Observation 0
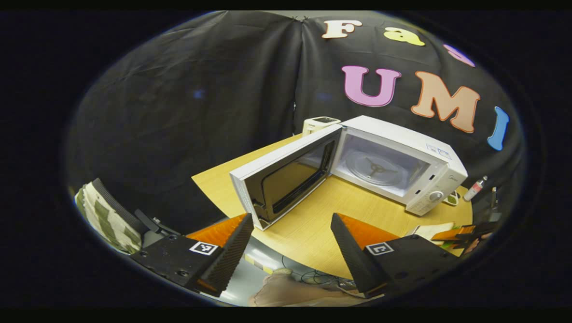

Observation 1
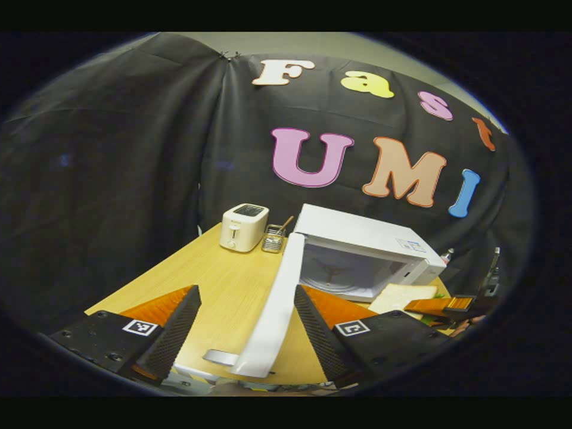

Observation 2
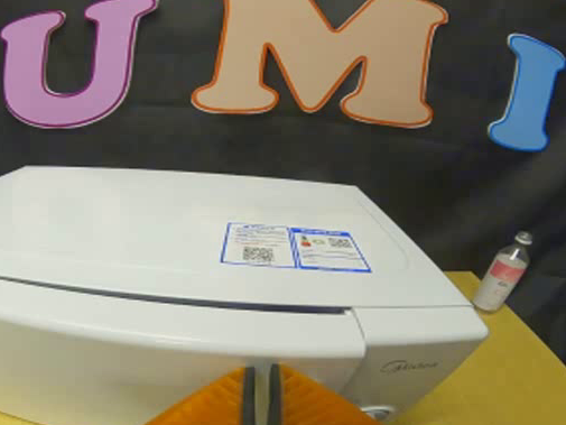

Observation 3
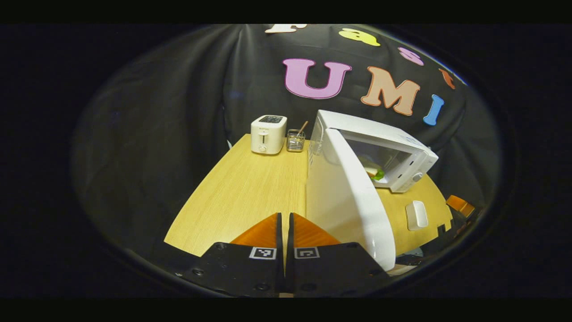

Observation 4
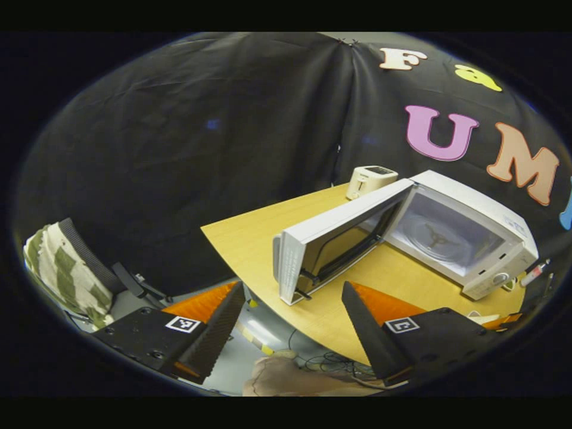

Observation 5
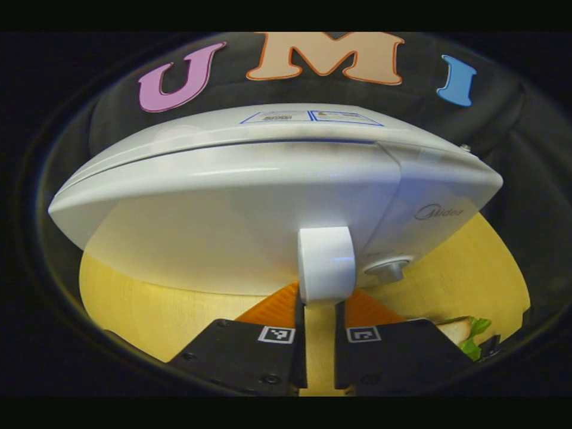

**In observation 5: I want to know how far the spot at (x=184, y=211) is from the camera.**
8.4 centimetres

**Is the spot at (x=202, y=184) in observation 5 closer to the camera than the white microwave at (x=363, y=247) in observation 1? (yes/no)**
Yes

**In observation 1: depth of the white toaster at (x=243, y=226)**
60.1 centimetres

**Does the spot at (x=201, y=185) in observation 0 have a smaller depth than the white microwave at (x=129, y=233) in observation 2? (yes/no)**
No

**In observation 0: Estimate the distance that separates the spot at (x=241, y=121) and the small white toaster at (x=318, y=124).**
39.2 centimetres

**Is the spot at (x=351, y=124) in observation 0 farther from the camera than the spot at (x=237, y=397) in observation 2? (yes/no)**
Yes

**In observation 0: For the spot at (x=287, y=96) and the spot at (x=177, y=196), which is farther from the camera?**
The spot at (x=287, y=96)

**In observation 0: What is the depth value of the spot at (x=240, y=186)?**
21.9 centimetres

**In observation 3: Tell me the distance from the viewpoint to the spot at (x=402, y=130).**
59.7 centimetres

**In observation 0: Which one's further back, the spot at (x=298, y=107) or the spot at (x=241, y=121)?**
The spot at (x=298, y=107)

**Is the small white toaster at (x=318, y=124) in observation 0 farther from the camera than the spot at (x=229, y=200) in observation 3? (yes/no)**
Yes

